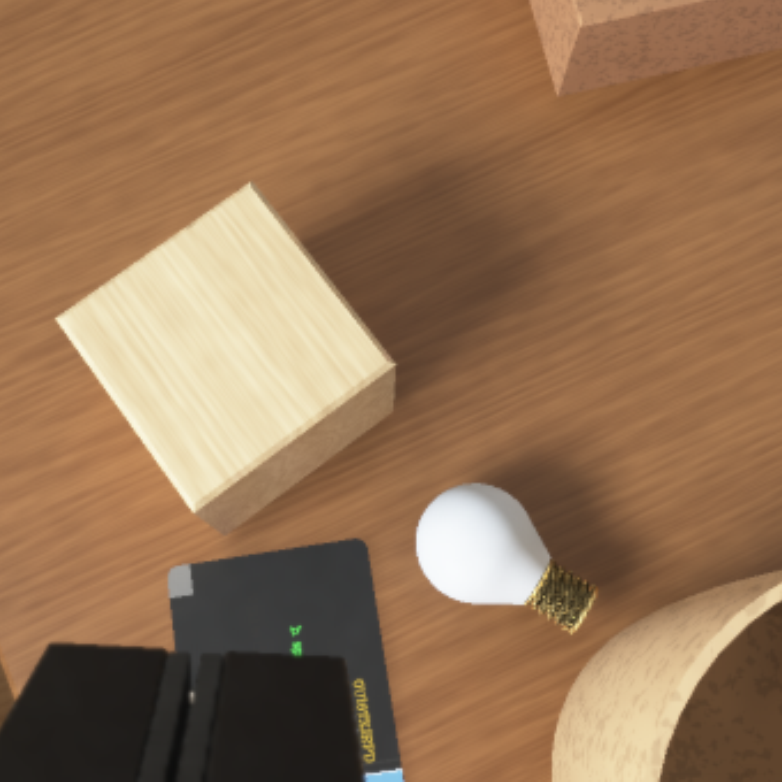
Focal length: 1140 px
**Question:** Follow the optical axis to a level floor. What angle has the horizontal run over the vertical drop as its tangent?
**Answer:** 13 degrees

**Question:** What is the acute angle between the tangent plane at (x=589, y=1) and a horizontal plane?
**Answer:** 1 degree

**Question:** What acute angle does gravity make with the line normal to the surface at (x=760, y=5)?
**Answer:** 90 degrees

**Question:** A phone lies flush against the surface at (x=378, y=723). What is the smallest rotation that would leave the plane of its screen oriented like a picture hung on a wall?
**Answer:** 90 degrees

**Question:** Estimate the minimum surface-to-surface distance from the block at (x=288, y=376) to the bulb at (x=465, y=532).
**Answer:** 0.027 metres

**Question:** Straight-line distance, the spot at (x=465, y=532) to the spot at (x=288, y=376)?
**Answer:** 0.059 metres

